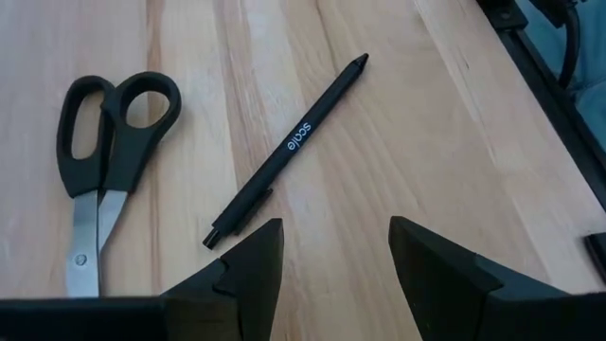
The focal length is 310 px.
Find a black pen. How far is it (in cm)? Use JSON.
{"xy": [251, 197], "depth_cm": 15.9}
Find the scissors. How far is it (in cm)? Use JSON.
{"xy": [98, 174], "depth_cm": 16.1}
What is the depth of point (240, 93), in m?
0.189
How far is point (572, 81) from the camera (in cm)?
18.8
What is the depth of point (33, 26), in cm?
21.4
